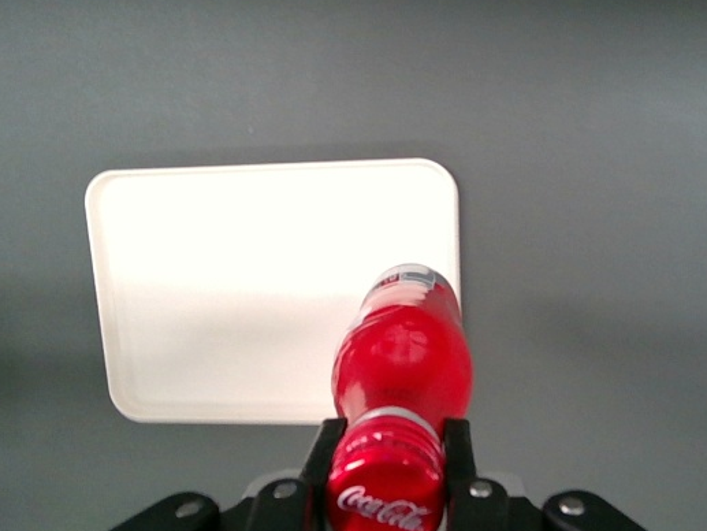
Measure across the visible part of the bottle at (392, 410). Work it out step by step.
Real span ≈ 4.2 cm
Edge pixels: (337, 407), (464, 414)
Span in the image = √((464 - 337)² + (414 - 407)²) = 127 px
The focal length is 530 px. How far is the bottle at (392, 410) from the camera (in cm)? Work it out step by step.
Distance from the camera = focal length × real span / span in the image = 530 × 4.2 / 127 = 17.5 cm
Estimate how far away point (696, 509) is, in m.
0.541
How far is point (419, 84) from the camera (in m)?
0.500
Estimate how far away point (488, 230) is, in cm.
51.5
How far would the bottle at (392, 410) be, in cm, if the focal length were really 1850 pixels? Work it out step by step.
Distance from the camera = focal length × real span / span in the image = 1850 × 4.2 / 127 = 61.2 cm
